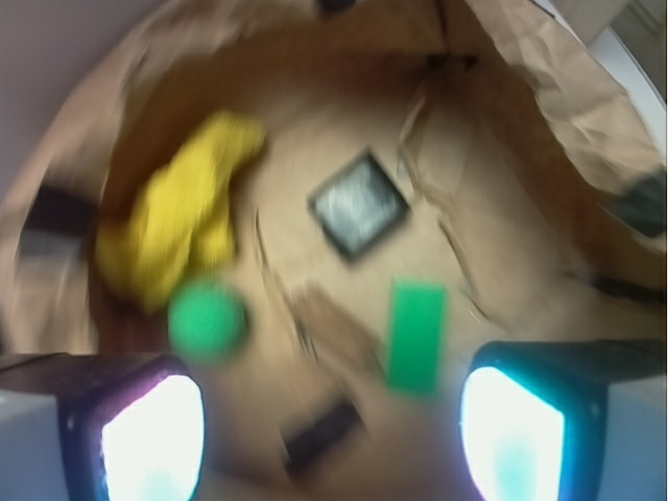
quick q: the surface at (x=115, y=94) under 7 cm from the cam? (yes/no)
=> no
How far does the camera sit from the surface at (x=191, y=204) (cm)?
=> 17.0 cm
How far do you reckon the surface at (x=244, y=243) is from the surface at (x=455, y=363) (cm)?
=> 14.3 cm
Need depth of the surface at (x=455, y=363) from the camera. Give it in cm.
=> 19.4 cm
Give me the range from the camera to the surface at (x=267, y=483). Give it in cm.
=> 19.9 cm
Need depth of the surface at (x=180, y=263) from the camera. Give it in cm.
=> 18.1 cm
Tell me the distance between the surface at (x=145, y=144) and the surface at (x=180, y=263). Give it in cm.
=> 6.2 cm
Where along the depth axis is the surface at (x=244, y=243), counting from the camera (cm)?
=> 21.2 cm
